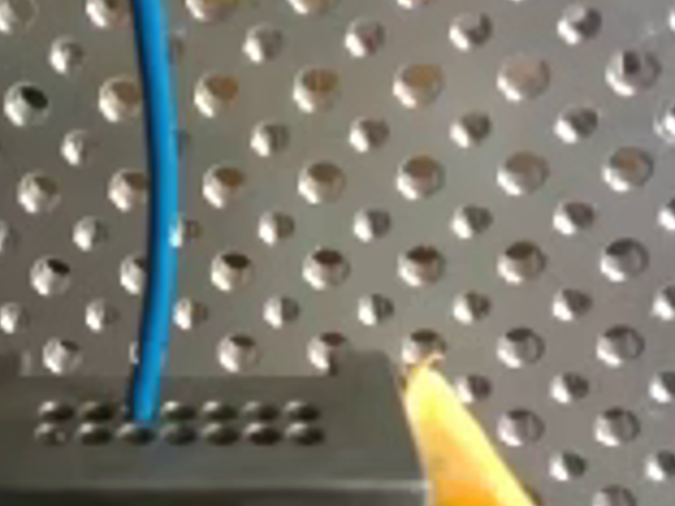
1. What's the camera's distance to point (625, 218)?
27.4 cm
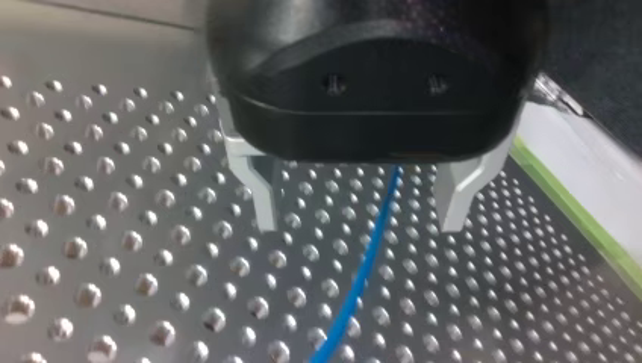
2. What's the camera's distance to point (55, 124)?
20.1 cm
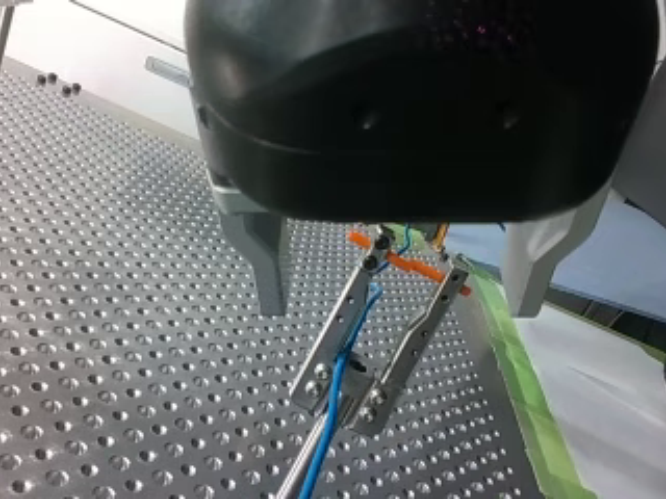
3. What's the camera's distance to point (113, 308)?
39.4 cm
